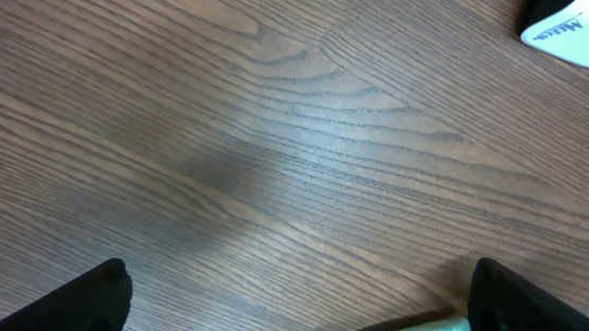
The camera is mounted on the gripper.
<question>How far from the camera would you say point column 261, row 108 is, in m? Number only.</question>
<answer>0.255</answer>
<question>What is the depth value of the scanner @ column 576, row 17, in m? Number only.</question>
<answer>0.241</answer>
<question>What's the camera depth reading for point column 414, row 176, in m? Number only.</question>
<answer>0.283</answer>
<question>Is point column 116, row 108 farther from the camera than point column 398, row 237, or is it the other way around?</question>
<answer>point column 398, row 237</answer>
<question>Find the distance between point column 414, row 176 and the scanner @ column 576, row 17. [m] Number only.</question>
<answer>0.152</answer>
